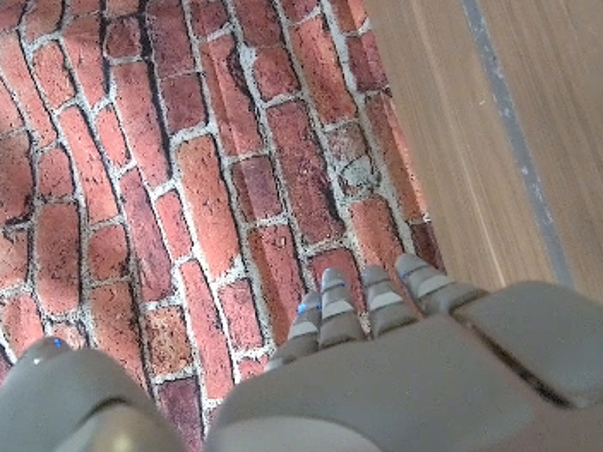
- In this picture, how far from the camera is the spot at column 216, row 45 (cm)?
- That's 58.3 centimetres.
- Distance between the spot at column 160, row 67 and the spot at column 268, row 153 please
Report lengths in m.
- My estimate is 0.210 metres.
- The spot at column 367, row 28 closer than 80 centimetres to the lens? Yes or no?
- yes
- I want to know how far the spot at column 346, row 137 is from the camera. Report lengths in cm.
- That's 54.1 centimetres.
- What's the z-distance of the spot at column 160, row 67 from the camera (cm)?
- 57.0 centimetres.
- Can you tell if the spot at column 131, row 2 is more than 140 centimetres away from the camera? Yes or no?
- no
